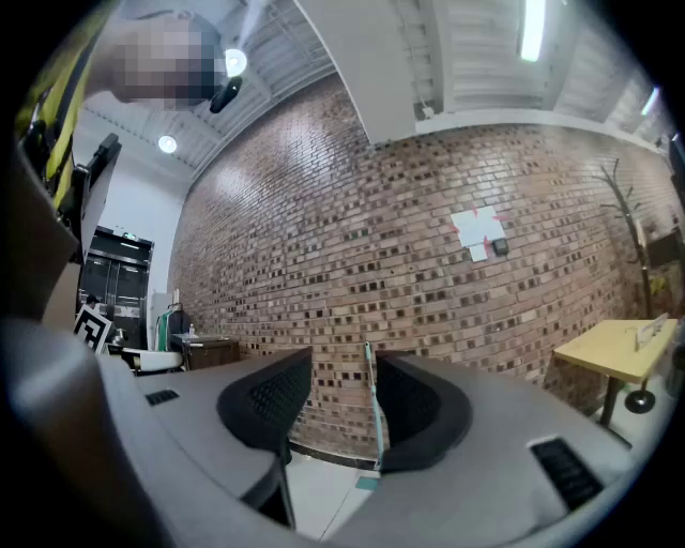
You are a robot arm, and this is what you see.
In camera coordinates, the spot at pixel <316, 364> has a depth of 41 inches.
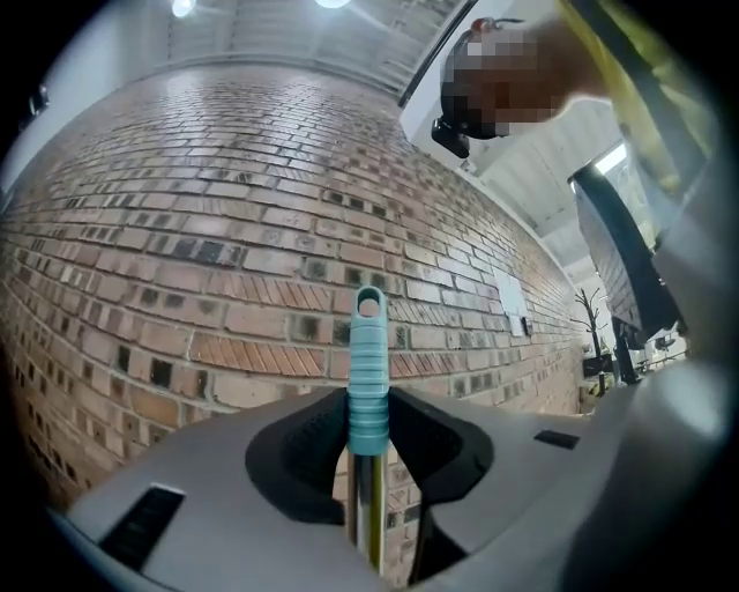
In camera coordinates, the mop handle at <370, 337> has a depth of 4 inches.
